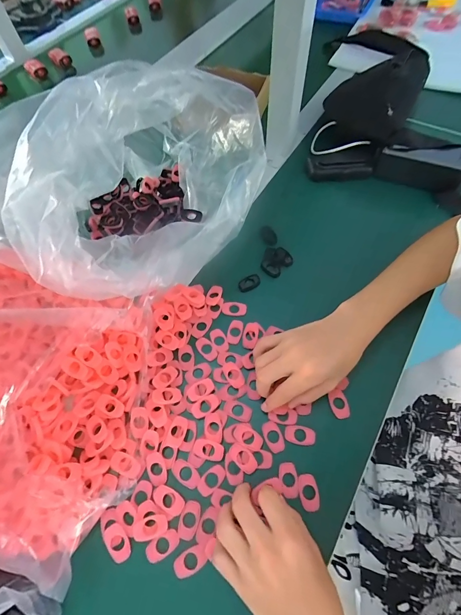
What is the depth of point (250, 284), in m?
0.431
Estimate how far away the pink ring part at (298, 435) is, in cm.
34.3
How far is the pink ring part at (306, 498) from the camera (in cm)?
31.9
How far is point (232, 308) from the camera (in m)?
0.415
